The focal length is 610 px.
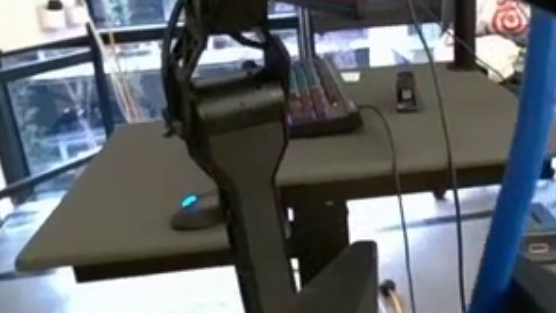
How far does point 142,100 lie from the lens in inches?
129.65

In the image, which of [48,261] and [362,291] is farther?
[48,261]

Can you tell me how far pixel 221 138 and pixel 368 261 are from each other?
0.367 m

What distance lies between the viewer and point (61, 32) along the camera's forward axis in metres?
2.983

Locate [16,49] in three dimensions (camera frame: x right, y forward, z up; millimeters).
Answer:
(-1108, 2827, 458)

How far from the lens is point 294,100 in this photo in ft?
3.395

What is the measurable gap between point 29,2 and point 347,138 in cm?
233.6

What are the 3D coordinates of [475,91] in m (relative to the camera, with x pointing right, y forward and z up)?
(0.370, 1.096, 0.122)

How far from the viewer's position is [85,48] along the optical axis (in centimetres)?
309.6

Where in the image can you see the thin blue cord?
(517,142)

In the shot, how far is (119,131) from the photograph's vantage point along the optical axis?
4.430ft

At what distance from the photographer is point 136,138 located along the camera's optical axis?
129.2 centimetres

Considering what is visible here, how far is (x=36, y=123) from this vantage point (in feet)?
10.531

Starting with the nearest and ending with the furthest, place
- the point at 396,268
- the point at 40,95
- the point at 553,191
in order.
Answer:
the point at 396,268 → the point at 553,191 → the point at 40,95

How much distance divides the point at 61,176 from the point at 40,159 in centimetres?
13.0

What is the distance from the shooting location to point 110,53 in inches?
125.83

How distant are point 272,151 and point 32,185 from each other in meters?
2.860

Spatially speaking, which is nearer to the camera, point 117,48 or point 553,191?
point 553,191
